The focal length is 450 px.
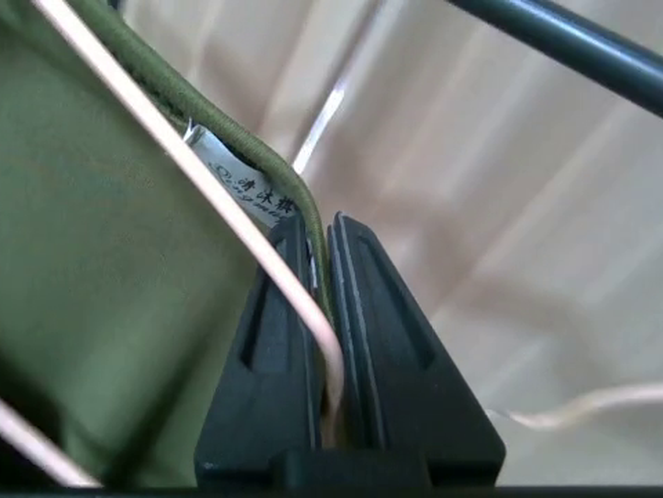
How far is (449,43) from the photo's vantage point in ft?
1.393

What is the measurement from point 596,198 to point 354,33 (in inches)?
10.73

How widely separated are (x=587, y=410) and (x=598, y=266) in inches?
6.74

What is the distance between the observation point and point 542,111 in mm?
409

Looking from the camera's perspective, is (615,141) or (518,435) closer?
(615,141)

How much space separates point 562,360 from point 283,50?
44.2 centimetres

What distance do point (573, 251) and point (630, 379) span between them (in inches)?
5.90

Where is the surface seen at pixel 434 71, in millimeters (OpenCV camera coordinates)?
(97, -169, 438)

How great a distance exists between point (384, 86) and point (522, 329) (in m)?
0.295

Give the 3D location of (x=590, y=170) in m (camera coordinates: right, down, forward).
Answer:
(0.227, -0.069, 0.417)

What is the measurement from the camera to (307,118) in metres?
0.499

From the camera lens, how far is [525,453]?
22.29 inches

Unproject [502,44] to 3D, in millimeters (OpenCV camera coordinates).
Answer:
(148, -178, 406)

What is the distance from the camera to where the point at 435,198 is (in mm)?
479

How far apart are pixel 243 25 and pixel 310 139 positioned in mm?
141

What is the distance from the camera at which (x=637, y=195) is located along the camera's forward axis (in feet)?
1.358

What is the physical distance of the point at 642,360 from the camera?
0.468 meters

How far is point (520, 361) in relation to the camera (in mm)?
515

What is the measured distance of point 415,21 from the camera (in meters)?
0.428
